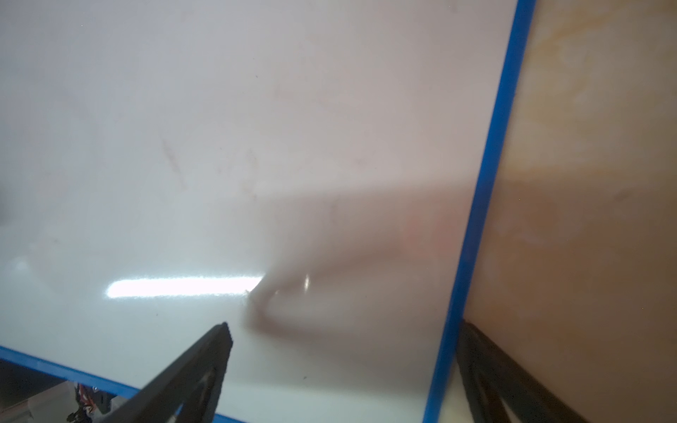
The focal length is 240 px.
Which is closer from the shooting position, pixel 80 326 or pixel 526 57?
pixel 526 57

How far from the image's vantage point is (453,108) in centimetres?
9.2

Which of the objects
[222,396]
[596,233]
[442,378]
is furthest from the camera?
[222,396]

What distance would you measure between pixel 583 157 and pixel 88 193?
21.5cm

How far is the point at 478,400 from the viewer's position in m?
0.08

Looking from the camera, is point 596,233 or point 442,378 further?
point 442,378

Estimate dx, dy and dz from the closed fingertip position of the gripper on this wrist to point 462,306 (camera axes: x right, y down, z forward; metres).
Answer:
(0.050, -0.013, 0.002)

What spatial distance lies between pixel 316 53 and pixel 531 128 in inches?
3.41

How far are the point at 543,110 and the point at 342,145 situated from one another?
72mm

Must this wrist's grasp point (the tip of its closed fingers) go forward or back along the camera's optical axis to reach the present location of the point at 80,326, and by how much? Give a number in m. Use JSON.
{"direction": "forward", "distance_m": 0.035}

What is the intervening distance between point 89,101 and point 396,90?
0.498 feet

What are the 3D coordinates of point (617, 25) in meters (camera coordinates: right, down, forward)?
(0.088, -0.053, 0.074)

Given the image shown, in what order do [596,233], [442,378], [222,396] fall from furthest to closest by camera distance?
[222,396] > [442,378] > [596,233]

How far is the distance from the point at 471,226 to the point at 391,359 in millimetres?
68

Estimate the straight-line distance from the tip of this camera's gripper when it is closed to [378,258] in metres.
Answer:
0.04

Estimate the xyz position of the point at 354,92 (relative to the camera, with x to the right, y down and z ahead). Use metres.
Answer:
(0.007, -0.045, 0.099)

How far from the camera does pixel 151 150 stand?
0.371 feet

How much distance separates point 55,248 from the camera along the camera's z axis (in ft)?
0.42

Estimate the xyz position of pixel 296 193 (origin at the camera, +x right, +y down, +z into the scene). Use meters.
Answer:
(-0.018, -0.006, 0.103)

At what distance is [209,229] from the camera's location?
0.11 m

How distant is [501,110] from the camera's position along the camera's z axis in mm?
88

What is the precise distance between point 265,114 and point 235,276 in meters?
0.07

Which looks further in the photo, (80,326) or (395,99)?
(80,326)

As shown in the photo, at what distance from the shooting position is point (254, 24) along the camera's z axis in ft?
0.34

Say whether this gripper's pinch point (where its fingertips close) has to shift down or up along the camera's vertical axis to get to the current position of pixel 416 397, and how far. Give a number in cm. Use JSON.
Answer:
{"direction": "down", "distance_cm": 2.9}

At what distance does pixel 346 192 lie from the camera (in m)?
0.10

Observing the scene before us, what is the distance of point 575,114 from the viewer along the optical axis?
7.9 cm
